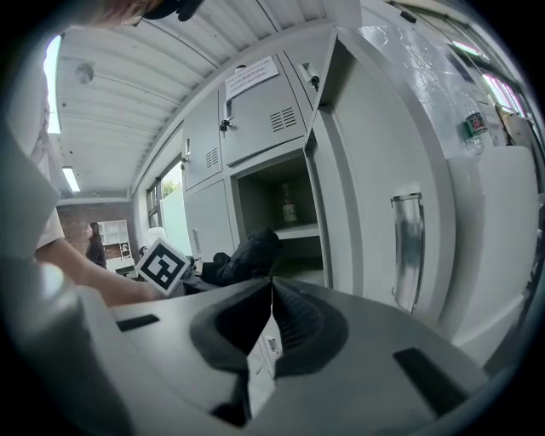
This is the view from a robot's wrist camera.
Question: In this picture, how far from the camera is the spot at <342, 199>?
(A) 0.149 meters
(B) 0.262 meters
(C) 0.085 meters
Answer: A

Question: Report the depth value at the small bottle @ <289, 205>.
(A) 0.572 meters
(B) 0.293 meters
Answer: A

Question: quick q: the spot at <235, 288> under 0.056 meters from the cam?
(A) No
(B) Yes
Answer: A

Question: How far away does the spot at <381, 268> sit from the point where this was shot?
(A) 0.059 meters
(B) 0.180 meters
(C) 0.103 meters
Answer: C

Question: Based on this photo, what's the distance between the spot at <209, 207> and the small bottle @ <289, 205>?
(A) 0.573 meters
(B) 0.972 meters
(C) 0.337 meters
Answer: C

